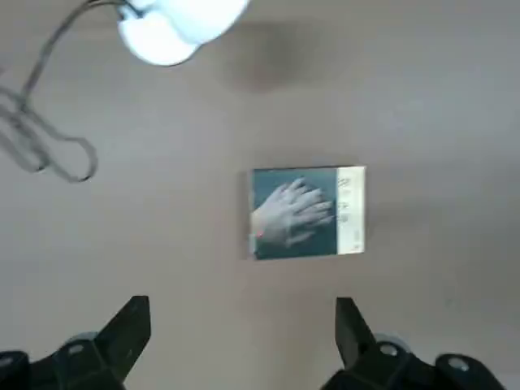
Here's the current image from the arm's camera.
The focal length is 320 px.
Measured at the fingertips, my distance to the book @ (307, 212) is 43 cm.
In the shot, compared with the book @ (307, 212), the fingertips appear lower.
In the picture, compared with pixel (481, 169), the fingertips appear lower.
